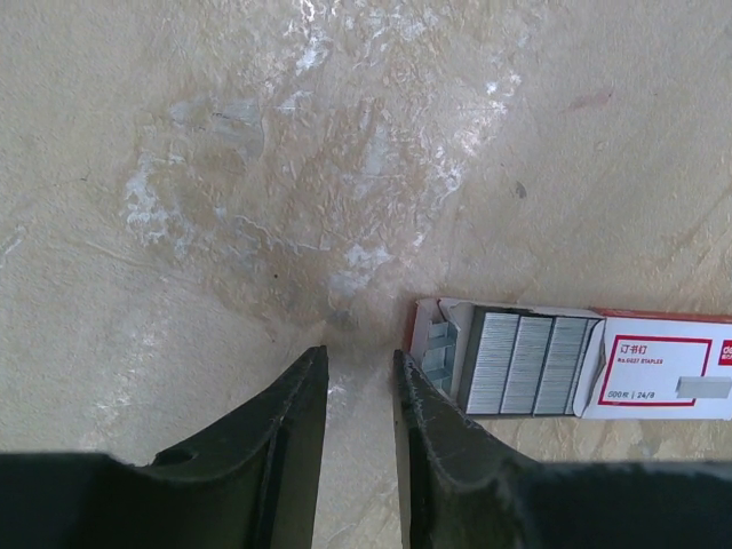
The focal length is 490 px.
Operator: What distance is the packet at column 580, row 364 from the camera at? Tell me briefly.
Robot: Close to 16.7 cm.
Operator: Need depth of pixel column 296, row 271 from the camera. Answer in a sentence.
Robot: The depth is 14.7 cm.
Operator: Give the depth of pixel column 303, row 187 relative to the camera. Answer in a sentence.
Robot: I'd estimate 14.2 cm.
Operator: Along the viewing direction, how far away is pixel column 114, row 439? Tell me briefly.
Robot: 14.9 cm or so.
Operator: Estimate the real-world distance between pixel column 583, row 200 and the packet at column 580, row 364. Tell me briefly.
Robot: Roughly 5.6 cm in a straight line.
